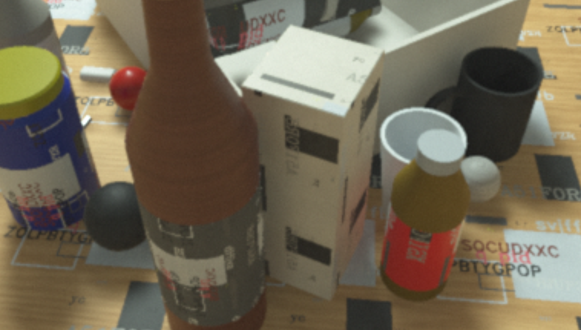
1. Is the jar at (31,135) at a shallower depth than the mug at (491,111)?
Yes.
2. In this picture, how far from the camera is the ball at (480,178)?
55.0 cm.
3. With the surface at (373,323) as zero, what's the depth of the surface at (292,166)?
-7.8 cm.
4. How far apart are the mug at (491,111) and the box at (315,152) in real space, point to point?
23.2 cm.
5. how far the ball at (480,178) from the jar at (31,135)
35.9 cm.
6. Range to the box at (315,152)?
40.1 cm.
